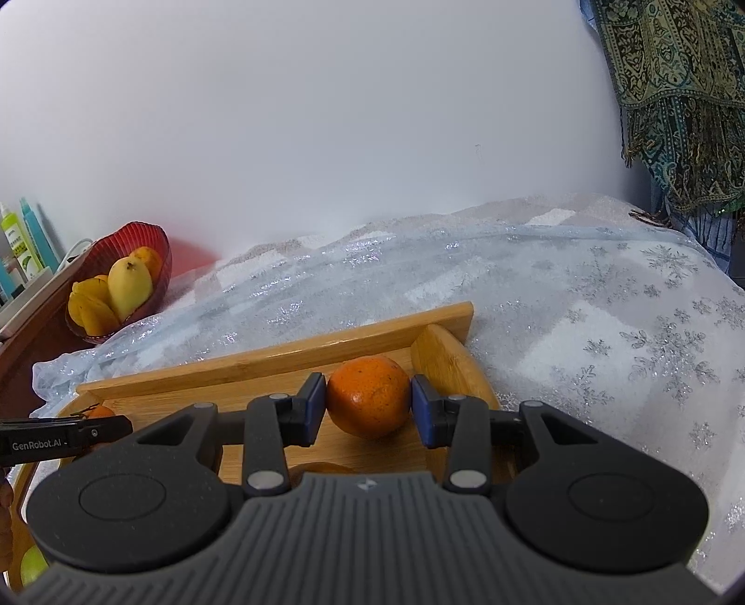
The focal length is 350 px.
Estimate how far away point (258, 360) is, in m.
0.222
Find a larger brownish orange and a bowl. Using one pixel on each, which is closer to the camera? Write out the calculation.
Larger brownish orange: pixel (368, 391), depth ≈ 13.6 cm
Bowl: pixel (107, 251), depth ≈ 48.8 cm
Depths: 13.6 < 48.8
Answer: larger brownish orange
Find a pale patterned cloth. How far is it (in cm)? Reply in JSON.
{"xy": [622, 328], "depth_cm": 18.3}
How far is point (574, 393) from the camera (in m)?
0.158
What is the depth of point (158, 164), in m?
0.467
